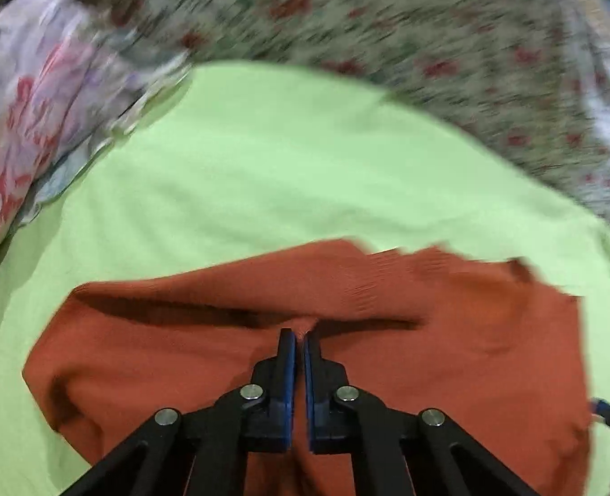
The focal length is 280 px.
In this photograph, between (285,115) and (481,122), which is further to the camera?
(481,122)

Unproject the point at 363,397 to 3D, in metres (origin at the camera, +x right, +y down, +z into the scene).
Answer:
(0.017, 0.043, 0.071)

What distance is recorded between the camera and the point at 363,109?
26.0 cm

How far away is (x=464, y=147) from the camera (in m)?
0.290

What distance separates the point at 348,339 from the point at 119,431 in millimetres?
158

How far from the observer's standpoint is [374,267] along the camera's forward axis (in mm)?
174

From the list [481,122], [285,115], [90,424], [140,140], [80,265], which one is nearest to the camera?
[90,424]

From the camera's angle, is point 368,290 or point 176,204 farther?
point 176,204

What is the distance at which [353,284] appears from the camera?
0.534ft

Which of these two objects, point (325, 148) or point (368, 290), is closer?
point (368, 290)

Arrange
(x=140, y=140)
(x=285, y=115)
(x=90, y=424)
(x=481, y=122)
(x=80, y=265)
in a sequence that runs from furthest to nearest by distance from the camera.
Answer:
(x=481, y=122) → (x=285, y=115) → (x=140, y=140) → (x=80, y=265) → (x=90, y=424)

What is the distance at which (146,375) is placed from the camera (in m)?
0.127

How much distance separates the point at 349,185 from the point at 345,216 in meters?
0.030

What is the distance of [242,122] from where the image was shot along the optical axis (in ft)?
0.731

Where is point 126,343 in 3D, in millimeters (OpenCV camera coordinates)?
(-105, 54, 132)

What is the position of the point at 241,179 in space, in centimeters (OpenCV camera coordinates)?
(-4.9, -5.3, 20.7)

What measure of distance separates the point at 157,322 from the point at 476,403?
0.254 m

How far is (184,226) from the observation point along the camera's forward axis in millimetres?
187

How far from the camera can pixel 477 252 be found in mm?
254

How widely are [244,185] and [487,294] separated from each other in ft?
0.811

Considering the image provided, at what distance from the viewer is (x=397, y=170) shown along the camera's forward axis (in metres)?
0.254

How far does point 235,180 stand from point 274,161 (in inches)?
1.45

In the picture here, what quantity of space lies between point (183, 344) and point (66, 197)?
0.167 meters
